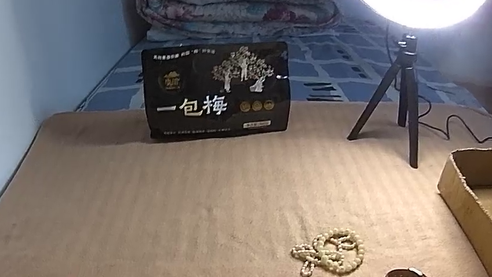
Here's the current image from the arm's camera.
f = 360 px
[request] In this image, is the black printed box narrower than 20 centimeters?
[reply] Yes
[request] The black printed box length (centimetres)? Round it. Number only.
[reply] 23
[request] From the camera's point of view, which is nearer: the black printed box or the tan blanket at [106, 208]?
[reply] tan blanket
